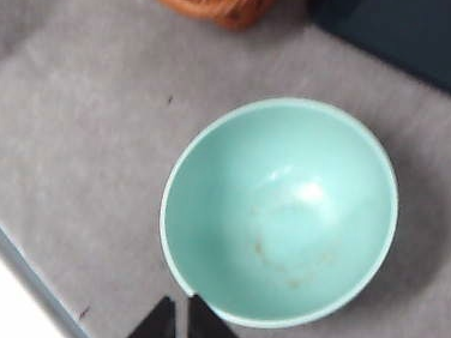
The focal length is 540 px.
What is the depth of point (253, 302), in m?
0.296
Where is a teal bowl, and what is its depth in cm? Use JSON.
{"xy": [280, 204], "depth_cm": 32.8}
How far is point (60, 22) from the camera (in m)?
0.467
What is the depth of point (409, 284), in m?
0.286
